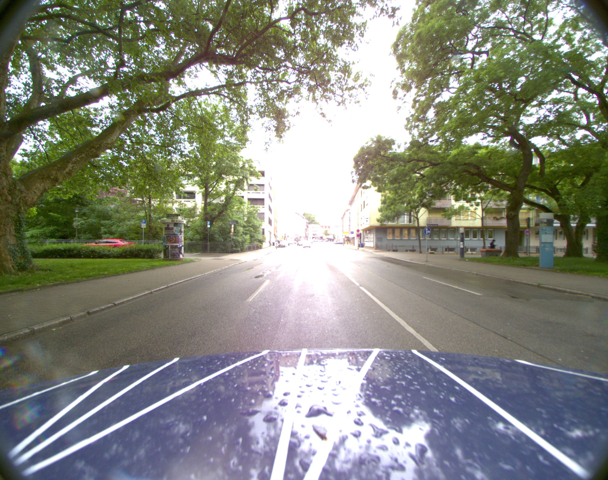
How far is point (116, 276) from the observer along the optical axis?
348 inches

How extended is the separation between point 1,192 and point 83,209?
944 inches

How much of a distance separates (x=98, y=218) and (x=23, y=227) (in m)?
25.2

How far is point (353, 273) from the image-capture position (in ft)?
34.7

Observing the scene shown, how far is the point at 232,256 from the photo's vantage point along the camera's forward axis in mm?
21370

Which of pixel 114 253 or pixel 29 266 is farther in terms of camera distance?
pixel 114 253

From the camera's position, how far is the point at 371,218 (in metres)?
33.5

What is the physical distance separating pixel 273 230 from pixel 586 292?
60.6m

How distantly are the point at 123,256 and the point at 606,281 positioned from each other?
2657 centimetres

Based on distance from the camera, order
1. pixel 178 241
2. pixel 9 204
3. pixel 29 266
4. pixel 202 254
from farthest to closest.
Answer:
1. pixel 202 254
2. pixel 178 241
3. pixel 29 266
4. pixel 9 204

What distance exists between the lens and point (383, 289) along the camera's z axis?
7.17m

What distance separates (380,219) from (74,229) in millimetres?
37837

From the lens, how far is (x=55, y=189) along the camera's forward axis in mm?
8310

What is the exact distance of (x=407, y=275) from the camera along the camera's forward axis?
10110 millimetres

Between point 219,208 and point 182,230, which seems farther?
point 219,208

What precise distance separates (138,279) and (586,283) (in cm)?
1739

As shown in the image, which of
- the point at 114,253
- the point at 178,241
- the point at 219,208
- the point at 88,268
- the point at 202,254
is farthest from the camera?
the point at 219,208

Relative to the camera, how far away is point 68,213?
26.8 metres

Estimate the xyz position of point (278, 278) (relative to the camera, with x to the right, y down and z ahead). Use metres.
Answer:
(-1.19, 1.60, 9.48)

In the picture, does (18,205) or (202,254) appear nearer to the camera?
(18,205)

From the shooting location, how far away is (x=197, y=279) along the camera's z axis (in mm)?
9369

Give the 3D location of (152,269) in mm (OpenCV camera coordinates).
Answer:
(-7768, 1394, 10883)

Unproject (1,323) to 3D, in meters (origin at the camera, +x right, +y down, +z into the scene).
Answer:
(-6.07, 1.61, 4.26)
